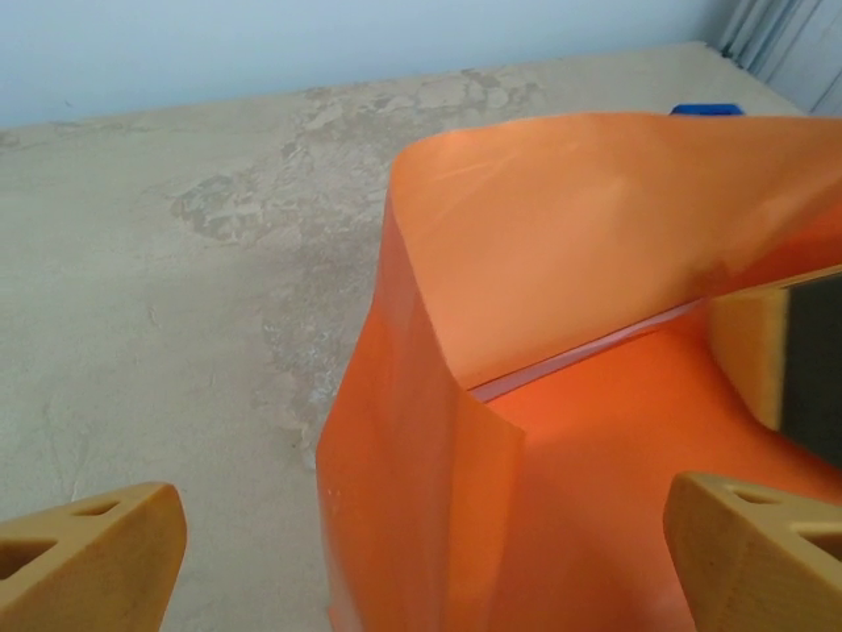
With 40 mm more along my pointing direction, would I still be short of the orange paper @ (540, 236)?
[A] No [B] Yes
[B] Yes
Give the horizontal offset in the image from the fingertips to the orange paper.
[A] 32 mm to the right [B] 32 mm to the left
[A] 32 mm to the right
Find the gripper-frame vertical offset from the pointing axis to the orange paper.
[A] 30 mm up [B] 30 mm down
[A] 30 mm up
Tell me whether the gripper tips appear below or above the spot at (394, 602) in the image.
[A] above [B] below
[A] above
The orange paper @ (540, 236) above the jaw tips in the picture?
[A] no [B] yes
[B] yes
